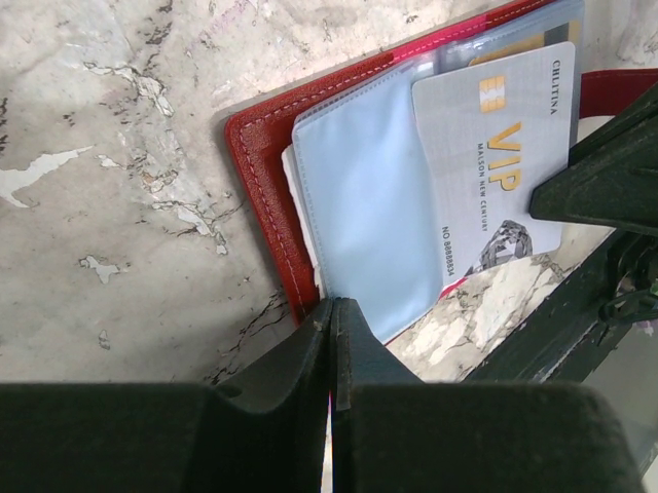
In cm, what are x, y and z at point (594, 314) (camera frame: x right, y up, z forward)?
(19.6, -5.0, 31.5)

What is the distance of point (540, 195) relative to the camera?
16.6cm

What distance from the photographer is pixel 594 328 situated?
0.314m

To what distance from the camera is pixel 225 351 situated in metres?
0.136

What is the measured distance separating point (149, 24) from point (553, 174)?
0.144 m

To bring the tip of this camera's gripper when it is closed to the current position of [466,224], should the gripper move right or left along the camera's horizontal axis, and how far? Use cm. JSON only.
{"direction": "right", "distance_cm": 5.2}

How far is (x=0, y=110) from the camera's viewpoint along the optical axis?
0.089 metres

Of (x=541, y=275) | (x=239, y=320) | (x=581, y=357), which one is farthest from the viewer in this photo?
(x=581, y=357)

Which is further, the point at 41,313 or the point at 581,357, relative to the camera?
the point at 581,357

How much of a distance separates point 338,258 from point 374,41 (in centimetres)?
6.6

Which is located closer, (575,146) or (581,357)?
(575,146)

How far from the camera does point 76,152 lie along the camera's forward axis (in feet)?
0.321

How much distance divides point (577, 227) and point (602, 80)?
0.301ft

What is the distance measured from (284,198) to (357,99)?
0.117 ft

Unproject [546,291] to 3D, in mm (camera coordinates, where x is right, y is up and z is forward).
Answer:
(129, -27, 256)

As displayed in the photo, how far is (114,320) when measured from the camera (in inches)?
4.49

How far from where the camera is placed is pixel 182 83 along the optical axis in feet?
0.347

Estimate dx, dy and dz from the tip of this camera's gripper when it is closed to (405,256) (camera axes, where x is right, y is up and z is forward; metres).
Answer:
(0.026, 0.017, 0.012)

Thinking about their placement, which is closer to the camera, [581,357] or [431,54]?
[431,54]

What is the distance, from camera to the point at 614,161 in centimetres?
14.9

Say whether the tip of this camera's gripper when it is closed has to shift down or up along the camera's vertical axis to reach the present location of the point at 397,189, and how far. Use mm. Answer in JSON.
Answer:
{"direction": "up", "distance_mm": 39}

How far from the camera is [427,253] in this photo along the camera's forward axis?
0.167 meters

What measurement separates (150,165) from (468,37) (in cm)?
11.0

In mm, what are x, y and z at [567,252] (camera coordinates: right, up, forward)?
(142, -3, 256)

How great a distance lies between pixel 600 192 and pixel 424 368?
0.105 m

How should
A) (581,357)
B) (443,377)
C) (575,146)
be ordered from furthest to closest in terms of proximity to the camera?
(581,357) → (443,377) → (575,146)

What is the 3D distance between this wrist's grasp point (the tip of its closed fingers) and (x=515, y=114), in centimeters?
9.2
